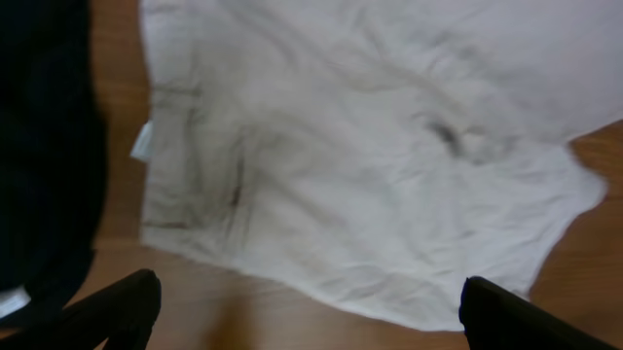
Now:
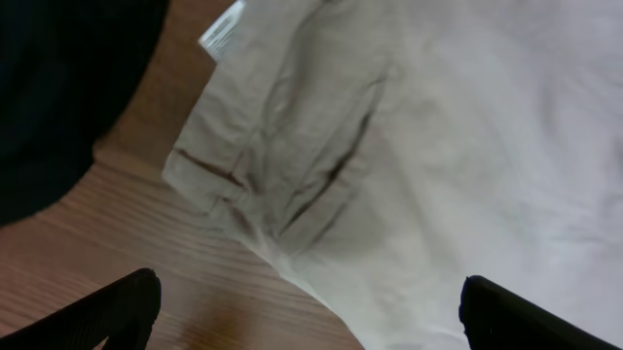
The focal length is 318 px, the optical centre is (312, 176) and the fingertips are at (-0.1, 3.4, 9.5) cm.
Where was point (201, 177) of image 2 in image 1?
[166, 233]
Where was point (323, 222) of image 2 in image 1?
[242, 230]
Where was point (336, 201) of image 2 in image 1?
[243, 216]
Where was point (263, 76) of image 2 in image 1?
[176, 161]
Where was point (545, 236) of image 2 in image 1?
[391, 182]
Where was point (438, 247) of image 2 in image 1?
[322, 215]
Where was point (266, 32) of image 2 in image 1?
[168, 136]
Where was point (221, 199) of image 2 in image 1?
[183, 241]
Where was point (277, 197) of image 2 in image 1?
[214, 227]
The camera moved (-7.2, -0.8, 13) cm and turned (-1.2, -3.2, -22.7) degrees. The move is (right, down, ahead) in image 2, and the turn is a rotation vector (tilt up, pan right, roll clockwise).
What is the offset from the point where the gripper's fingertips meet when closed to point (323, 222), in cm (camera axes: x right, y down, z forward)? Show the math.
Match in image 1: (242, 230)
Lens distortion: small
Without the rotation = (242, 230) rotated by (1.2, 3.2, 22.7) degrees = (246, 195)
Parallax in x = 246 − 323 = -77 px
Pixels from centre = 246 − 312 = -66 px
Depth = (focal length × move right − pixels from centre × move ahead) ÷ parallax = (318 × (-7.2) − (-66) × 13) ÷ (-77) = (-2289.6 − (-858)) ÷ (-77) = -1431.6 ÷ (-77) = 18.6 cm
Right of the camera = (x − centre x) × depth ÷ focal length = (323 − 312) × 18.6 ÷ 318 = 0.6 cm
Down from the camera = (y − centre y) × depth ÷ focal length = (222 − 176) × 18.6 ÷ 318 = 2.7 cm
From the fingertips = (right, down, depth) − fingertips = (0.6, 2.7, 18.6) − (-0.1, 3.4, 9.5) = (0.7, -0.7, 9.1) cm
Between the fingers? no
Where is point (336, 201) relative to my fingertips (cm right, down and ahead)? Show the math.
Match in image 1: (243, 216)
Lens distortion: small
Without the rotation = (243, 216) rotated by (1.2, 3.2, 22.7) degrees = (252, 183)
Parallax in x = 252 − 336 = -84 px
Pixels from centre = 252 − 312 = -60 px
Depth = (focal length × move right − pixels from centre × move ahead) ÷ parallax = (318 × (-7.2) − (-60) × 13) ÷ (-84) = (-2289.6 − (-780)) ÷ (-84) = -1509.6 ÷ (-84) = 18.0 cm
Right of the camera = (x − centre x) × depth ÷ focal length = (336 − 312) × 18.0 ÷ 318 = 1.4 cm
Down from the camera = (y − centre y) × depth ÷ focal length = (201 − 176) × 18.0 ÷ 318 = 1.4 cm
From the fingertips = (right, down, depth) − fingertips = (1.4, 1.4, 18.0) − (-0.1, 3.4, 9.5) = (1.5, -2.0, 8.5) cm
Between the fingers? no
